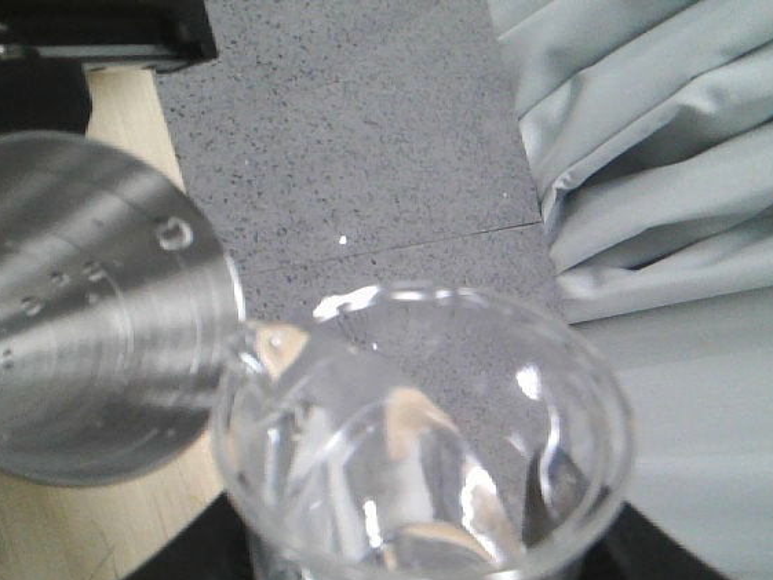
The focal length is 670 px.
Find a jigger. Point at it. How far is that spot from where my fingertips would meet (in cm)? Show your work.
Where the fingertips would meet: pixel (419, 499), depth: about 11.7 cm
Jigger: pixel (105, 296), depth: about 10.8 cm
Ahead = object depth - fingertip depth = 10.8 - 11.7 = -0.9 cm
Right of the fingertips: about -5.0 cm
Down from the fingertips: about -3.5 cm
Distance = sqrt(ahead^2 + right^2 + down^2) = sqrt((-0.9)^2 + (-5.0)^2 + (-3.5)^2) = 6.2 cm
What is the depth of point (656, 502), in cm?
52.8
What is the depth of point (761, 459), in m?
0.478
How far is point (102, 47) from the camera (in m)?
0.145
